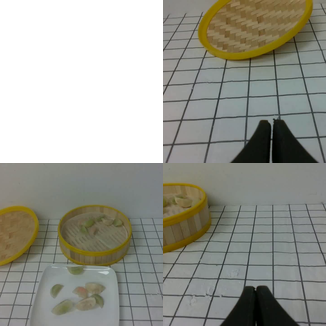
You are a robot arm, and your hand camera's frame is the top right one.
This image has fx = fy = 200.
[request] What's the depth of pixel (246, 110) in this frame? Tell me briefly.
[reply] Roughly 306 millimeters.
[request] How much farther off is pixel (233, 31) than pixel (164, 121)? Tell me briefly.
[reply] Pixel (233, 31) is 161 millimeters farther back.
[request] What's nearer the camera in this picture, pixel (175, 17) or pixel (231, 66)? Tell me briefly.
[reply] Pixel (231, 66) sits closer.
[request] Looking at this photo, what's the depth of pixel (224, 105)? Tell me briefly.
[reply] Maybe 320 millimeters.
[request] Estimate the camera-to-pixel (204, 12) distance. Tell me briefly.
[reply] Maybe 607 millimeters.
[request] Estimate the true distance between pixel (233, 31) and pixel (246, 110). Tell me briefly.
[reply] Around 230 millimeters.
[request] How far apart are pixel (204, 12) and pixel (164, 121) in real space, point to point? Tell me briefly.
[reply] About 392 millimeters apart.
